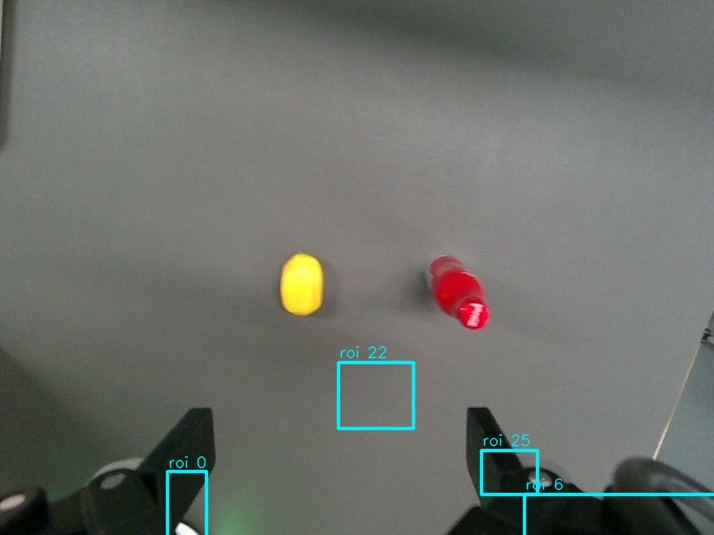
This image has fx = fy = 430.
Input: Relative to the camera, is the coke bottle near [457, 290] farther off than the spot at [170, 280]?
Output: no
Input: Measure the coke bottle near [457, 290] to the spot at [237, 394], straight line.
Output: About 0.363 metres.
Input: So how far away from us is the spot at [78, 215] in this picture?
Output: 0.565 metres.
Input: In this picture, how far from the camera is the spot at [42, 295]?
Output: Estimated at 0.587 metres.
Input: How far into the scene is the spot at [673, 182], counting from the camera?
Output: It's 0.540 metres away.
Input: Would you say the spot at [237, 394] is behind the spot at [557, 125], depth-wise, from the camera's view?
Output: yes
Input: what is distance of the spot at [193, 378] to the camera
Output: 0.606 metres.
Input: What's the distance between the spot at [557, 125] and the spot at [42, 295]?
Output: The distance is about 0.718 metres.
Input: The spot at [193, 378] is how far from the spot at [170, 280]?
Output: approx 0.144 metres
